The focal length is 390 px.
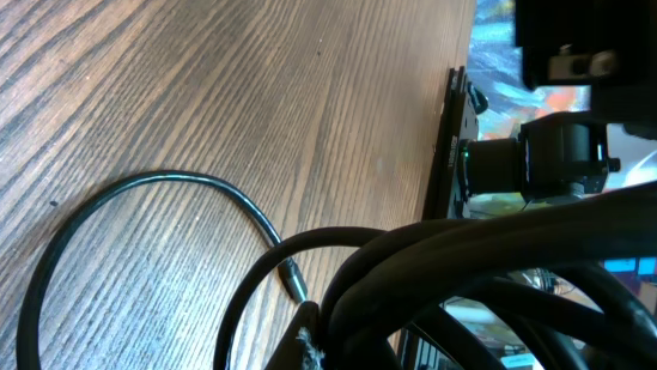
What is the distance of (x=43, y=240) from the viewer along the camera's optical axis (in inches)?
5.24

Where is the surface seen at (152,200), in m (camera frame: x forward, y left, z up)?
(0.166, 0.074, -0.007)

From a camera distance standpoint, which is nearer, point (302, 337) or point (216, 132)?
point (302, 337)

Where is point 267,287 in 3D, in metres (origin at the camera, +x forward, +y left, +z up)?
(0.220, 0.034, -0.058)

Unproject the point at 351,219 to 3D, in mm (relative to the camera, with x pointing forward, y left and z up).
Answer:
(297, -18, -26)

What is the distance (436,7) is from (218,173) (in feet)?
1.350

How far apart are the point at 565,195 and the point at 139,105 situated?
35.6 cm

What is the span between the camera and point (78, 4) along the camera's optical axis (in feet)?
0.477

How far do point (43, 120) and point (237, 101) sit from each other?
90 millimetres

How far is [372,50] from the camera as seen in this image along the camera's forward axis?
33.8 centimetres

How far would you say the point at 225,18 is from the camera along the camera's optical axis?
20.3 cm

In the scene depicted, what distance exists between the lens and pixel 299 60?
0.828ft

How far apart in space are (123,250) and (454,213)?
1.145ft

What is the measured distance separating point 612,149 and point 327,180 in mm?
269

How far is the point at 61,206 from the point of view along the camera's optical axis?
138 millimetres

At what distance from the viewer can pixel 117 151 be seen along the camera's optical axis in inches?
6.10

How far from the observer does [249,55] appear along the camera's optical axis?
216 millimetres

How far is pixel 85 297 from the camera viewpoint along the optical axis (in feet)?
0.469

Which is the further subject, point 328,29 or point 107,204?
point 328,29

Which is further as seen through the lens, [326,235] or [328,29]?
[328,29]

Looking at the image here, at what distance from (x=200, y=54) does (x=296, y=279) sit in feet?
0.445

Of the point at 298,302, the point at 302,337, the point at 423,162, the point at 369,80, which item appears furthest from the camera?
the point at 423,162

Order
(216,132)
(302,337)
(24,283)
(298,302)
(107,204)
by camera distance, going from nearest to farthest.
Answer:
1. (302,337)
2. (24,283)
3. (107,204)
4. (216,132)
5. (298,302)
